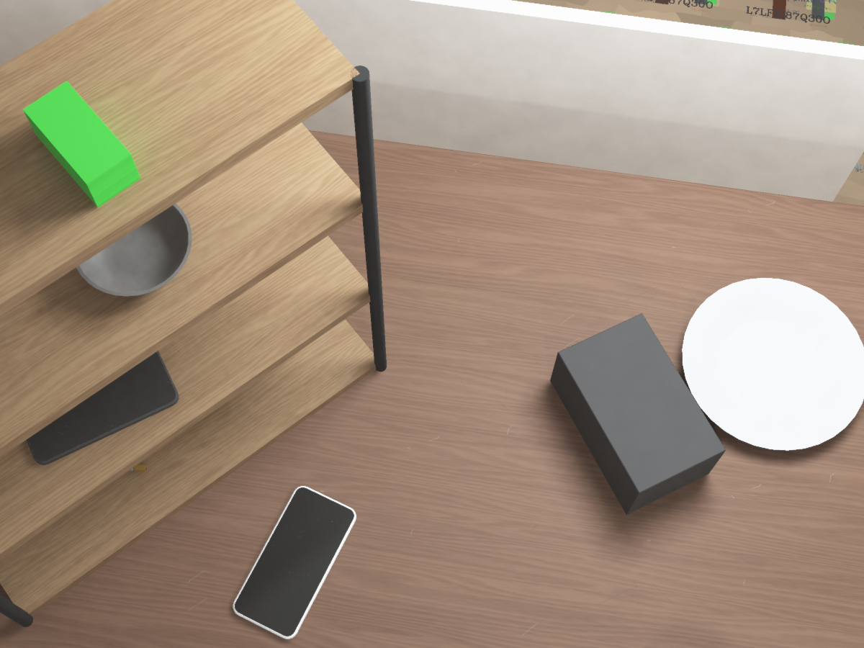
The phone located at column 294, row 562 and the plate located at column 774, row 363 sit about 0.6 m from each other.
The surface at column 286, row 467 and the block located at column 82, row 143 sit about 0.6 m from each other.
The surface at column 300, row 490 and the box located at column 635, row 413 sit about 0.4 m from each other.
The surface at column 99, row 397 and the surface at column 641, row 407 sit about 0.6 m from each other.
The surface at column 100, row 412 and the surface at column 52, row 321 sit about 0.2 m from each other.
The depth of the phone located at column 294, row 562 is 1.4 m.
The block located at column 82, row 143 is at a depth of 0.9 m.
